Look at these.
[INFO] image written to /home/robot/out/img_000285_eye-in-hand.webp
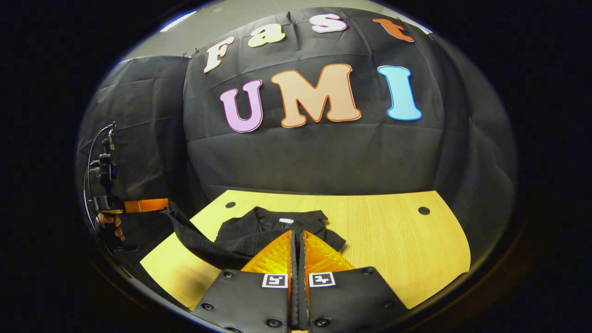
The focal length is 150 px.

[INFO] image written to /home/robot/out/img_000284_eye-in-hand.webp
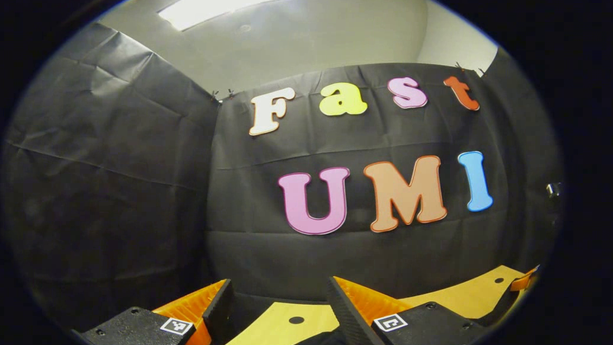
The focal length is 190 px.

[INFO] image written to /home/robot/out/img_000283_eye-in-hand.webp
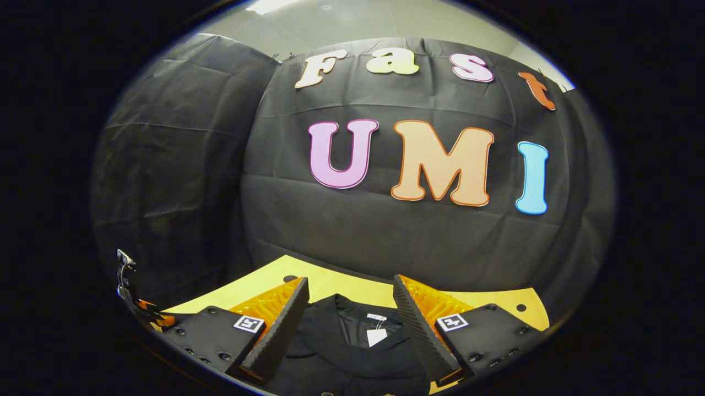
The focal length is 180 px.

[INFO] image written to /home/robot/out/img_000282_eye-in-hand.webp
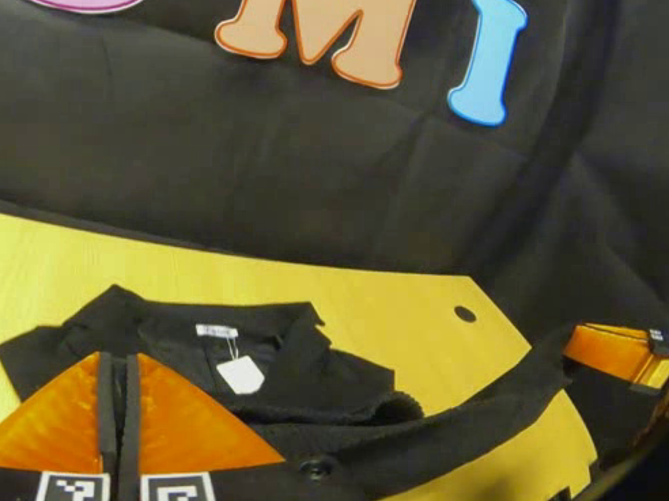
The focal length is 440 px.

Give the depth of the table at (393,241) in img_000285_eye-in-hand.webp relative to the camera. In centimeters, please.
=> 32.9
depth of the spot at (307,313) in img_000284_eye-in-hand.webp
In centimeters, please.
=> 49.7
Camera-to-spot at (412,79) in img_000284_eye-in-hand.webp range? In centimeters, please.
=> 81.9
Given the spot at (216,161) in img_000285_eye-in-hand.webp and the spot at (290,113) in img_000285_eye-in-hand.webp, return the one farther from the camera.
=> spot at (216,161) in img_000285_eye-in-hand.webp
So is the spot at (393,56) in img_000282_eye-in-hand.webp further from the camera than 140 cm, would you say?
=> Nope.
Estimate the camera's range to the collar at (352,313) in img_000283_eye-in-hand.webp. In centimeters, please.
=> 43.7
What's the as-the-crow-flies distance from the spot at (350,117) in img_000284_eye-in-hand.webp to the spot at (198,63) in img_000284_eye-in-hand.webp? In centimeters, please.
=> 219.9
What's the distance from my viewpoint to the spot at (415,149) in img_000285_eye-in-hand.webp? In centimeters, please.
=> 48.6
